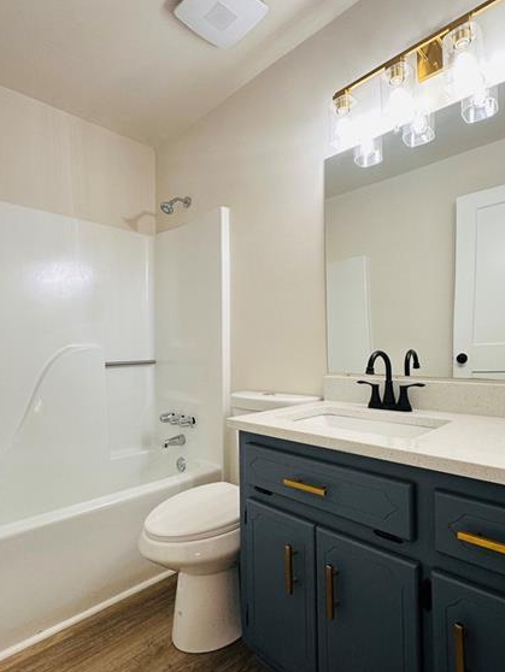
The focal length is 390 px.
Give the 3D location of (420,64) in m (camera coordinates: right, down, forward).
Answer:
(0.60, -0.96, 1.43)

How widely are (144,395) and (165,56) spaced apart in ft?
6.28

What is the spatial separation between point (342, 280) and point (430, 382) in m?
0.56

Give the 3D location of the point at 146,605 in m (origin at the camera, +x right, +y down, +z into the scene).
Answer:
(-0.48, 1.22, 1.74)

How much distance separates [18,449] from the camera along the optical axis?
2052 millimetres

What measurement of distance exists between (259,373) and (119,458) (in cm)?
110

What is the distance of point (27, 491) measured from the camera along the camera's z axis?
204 centimetres

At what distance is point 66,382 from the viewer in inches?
88.5

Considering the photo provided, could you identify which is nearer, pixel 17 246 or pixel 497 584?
pixel 497 584

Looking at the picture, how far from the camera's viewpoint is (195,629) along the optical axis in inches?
57.7

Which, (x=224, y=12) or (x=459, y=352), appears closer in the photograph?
(x=459, y=352)

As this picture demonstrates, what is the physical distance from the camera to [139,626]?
1.60m

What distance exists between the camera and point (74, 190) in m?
2.41

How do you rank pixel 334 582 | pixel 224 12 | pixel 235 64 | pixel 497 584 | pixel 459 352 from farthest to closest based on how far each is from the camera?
pixel 235 64 → pixel 224 12 → pixel 459 352 → pixel 334 582 → pixel 497 584

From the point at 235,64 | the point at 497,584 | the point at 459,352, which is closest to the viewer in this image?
the point at 497,584

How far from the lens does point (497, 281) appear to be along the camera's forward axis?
126 cm

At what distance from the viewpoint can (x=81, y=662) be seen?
1415 mm

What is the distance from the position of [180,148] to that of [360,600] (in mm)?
2620

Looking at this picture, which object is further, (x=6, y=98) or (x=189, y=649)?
(x=6, y=98)

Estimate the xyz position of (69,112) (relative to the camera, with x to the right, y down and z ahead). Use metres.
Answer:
(-1.08, -1.31, 2.38)

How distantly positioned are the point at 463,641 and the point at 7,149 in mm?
2747

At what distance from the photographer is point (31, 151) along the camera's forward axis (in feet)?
7.35

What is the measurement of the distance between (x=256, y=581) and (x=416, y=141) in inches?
64.7
